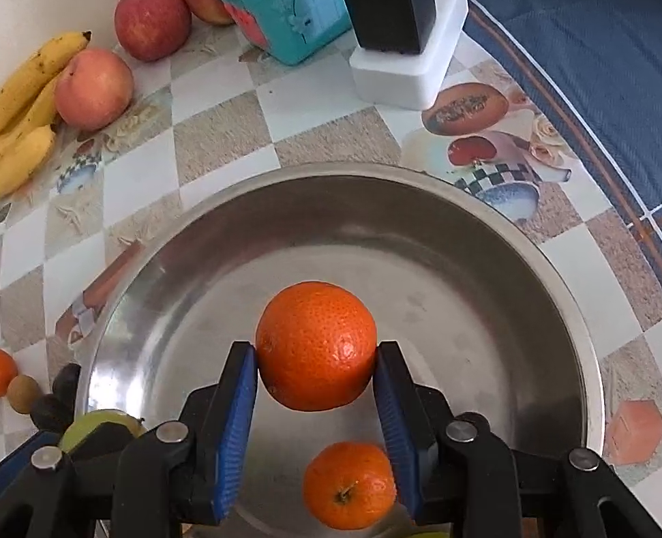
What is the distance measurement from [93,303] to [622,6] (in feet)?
1.445

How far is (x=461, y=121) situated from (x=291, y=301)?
0.159 metres

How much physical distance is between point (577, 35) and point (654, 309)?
189 millimetres

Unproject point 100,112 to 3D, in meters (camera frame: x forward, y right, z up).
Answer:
(0.282, -0.184, 0.124)

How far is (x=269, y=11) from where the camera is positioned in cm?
22.2

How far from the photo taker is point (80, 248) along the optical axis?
257 mm

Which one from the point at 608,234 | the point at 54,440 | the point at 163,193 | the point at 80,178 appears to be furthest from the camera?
the point at 80,178

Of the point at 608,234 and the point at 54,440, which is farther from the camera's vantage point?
the point at 608,234

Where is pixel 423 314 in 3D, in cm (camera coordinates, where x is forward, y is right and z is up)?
(18.2, 4.1, -2.0)

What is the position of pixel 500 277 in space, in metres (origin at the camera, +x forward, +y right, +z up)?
(0.160, 0.069, -0.004)

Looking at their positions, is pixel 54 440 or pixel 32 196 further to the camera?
pixel 32 196

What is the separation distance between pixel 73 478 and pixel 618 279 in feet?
0.689

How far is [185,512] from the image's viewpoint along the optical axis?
0.065 meters

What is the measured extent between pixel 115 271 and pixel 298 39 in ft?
0.633

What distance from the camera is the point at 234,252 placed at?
0.685 ft

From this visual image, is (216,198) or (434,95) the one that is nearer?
(216,198)

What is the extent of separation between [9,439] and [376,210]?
0.973ft

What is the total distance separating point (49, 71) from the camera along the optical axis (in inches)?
11.60

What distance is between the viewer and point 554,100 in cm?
20.4

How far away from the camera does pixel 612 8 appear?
0.715 feet

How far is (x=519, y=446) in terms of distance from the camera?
0.147m

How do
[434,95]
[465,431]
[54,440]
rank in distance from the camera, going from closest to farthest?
[465,431] < [54,440] < [434,95]

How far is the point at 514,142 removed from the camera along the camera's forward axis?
0.659 feet
